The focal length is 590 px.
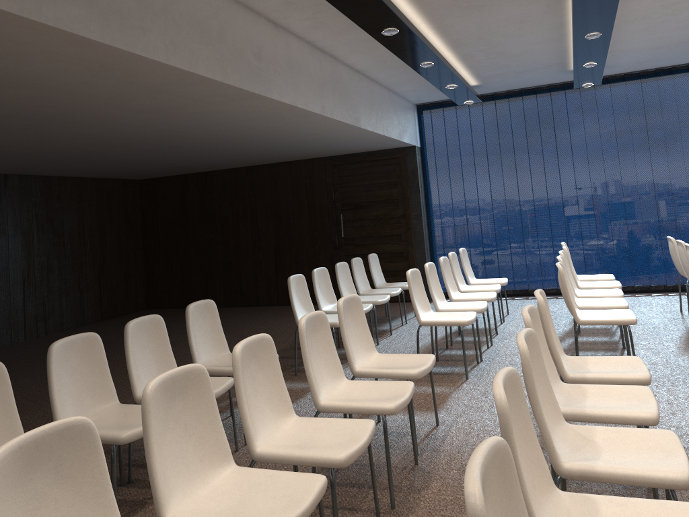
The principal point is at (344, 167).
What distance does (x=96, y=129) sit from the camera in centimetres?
571

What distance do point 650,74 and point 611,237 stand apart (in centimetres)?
239

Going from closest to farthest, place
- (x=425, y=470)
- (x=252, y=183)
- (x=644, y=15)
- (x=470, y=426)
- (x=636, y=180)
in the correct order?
(x=425, y=470) → (x=470, y=426) → (x=644, y=15) → (x=636, y=180) → (x=252, y=183)

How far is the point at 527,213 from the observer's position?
29.3ft

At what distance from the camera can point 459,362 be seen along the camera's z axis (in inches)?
214

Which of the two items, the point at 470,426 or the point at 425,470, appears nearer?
the point at 425,470

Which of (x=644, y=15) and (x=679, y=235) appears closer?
(x=644, y=15)

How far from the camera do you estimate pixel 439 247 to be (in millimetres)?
9397

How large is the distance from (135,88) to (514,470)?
3.66 meters

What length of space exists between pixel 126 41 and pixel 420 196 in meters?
6.55

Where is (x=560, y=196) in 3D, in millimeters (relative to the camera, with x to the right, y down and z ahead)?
(3220, 439, 8777)

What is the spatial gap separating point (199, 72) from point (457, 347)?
3.88 m

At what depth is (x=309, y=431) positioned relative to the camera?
8.88 feet

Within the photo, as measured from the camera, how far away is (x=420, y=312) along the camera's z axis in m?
5.30

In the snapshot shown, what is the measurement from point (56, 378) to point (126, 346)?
1.69 feet

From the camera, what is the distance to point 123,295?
10587mm

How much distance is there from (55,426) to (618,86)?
8.59 metres

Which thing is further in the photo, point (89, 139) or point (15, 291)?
point (15, 291)

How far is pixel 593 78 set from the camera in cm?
755

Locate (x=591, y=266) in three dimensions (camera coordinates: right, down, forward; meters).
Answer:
(3.58, 1.43, 8.56)

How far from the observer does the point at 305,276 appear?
32.6 ft

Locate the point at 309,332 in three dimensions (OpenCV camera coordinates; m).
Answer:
(-0.20, 0.92, 3.28)

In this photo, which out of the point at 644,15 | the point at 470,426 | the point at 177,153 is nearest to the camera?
the point at 470,426
